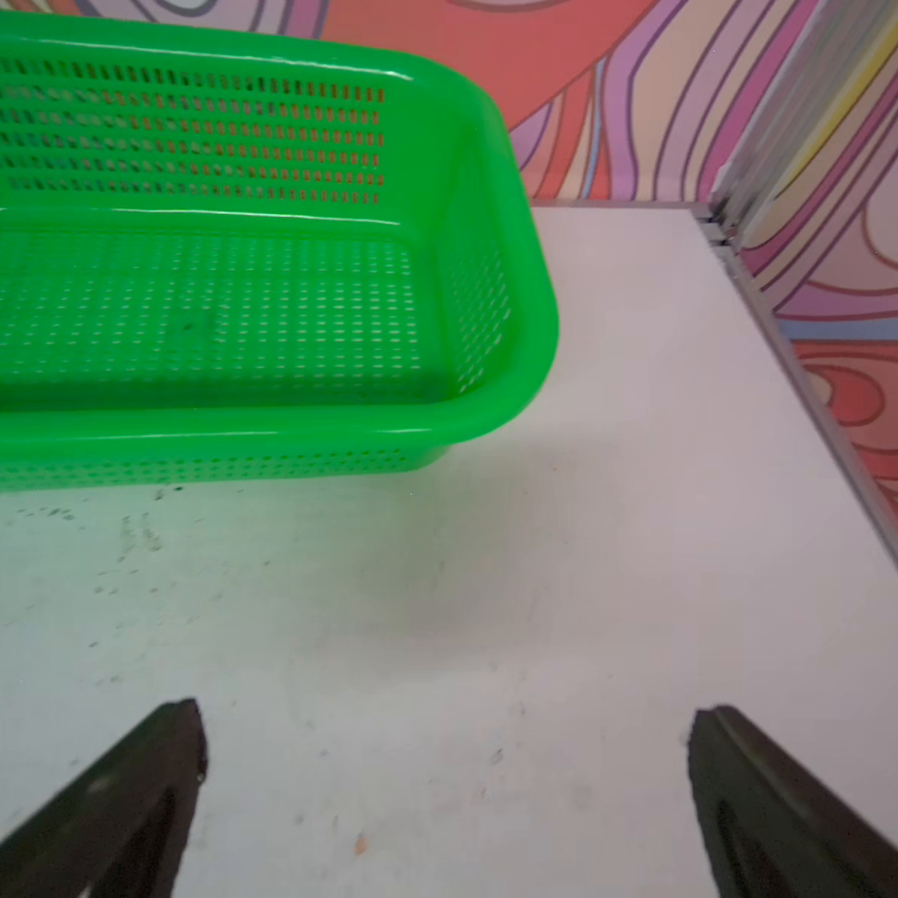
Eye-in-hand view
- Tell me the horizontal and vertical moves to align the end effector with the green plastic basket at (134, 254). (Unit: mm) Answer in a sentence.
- The move is 223 mm left and 45 mm up.
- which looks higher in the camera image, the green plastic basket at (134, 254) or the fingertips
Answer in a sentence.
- The green plastic basket at (134, 254) is higher in the camera image.
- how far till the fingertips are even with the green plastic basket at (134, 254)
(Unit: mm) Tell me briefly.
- 297 mm along the approach axis.
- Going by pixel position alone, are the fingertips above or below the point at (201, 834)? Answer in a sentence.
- The fingertips appear above the point at (201, 834) in the image.
